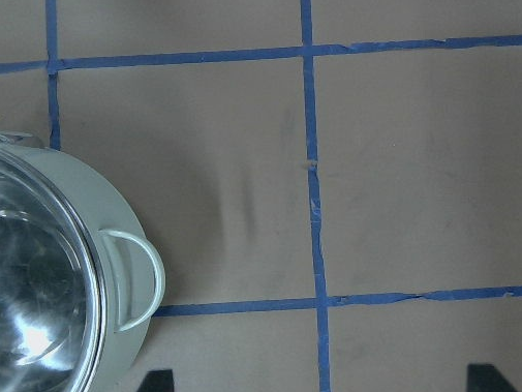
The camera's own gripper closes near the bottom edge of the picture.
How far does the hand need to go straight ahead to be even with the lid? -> approximately 249 mm
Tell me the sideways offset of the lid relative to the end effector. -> 234 mm left
